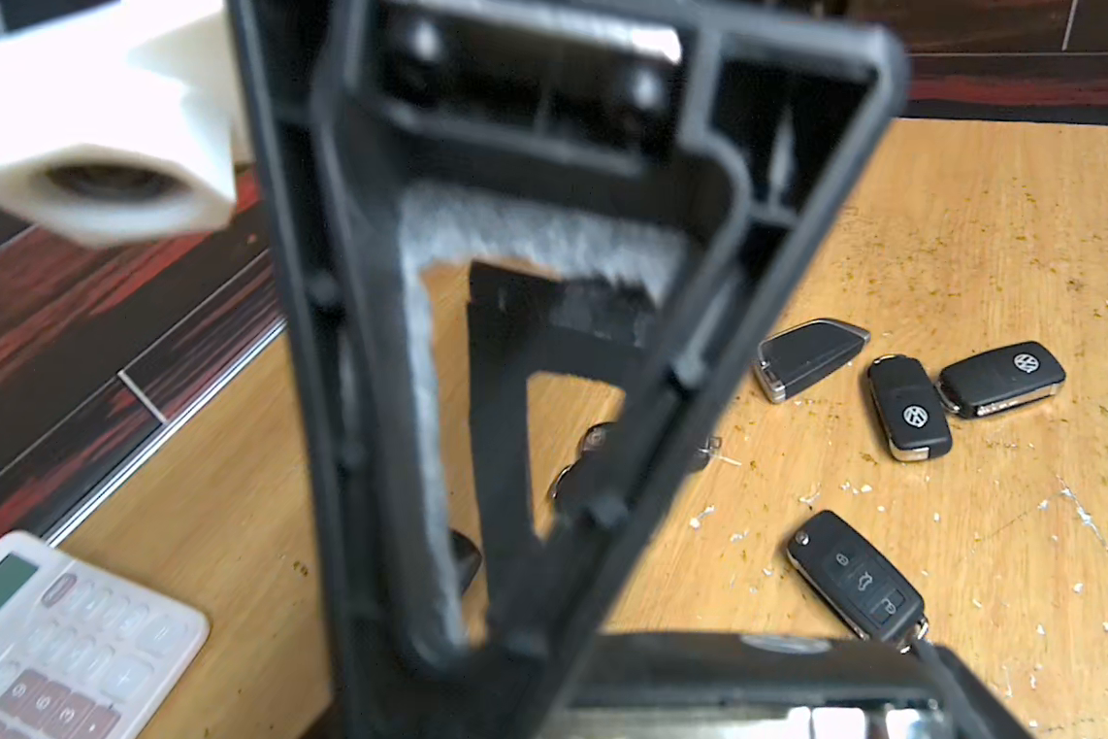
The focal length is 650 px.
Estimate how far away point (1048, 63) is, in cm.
57.0
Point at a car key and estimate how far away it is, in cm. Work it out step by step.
Pixel: (834, 557)
Edges: (832, 608), (884, 557)
Span in pixels = √((884 - 832)² + (608 - 557)²) = 73 px
Actual span ≈ 3.4 cm
Depth = focal length · actual span / span in pixels = 650 · 3.4 / 73 = 30.3 cm
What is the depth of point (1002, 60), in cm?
58.3
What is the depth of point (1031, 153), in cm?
53.4
